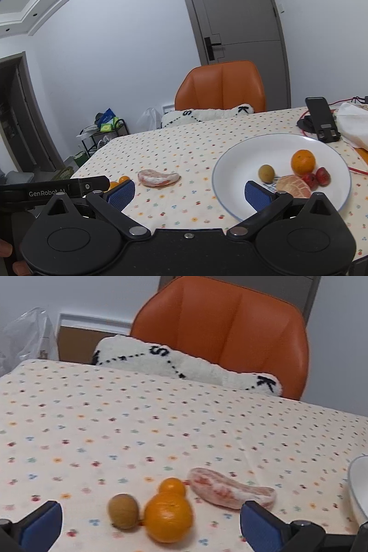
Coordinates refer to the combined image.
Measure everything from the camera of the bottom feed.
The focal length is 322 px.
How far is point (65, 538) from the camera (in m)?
0.23
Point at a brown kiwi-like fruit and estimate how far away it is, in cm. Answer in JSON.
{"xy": [123, 511], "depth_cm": 23.8}
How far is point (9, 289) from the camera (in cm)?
150.9
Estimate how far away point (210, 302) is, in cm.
82.8
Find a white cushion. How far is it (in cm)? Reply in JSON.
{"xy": [185, 364], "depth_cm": 77.6}
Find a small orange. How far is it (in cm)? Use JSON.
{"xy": [171, 487], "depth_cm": 27.0}
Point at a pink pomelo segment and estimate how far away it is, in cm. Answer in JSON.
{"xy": [231, 492], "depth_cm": 27.6}
